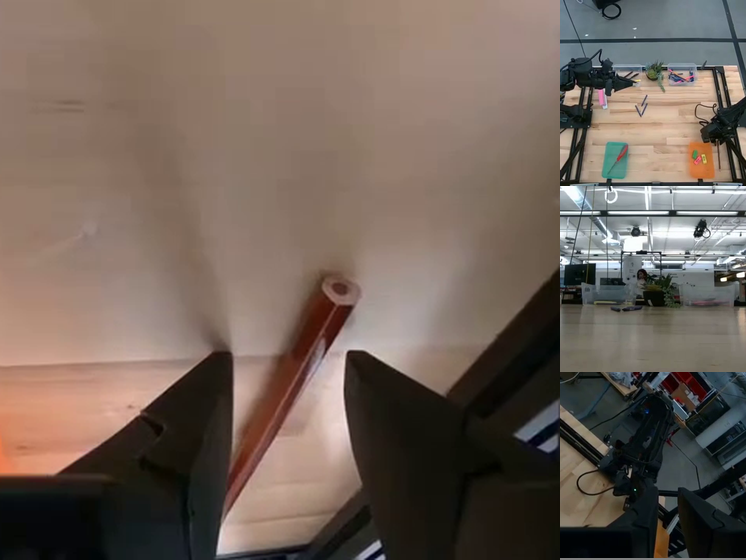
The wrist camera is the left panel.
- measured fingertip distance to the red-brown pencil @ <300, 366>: 0.6 centimeters
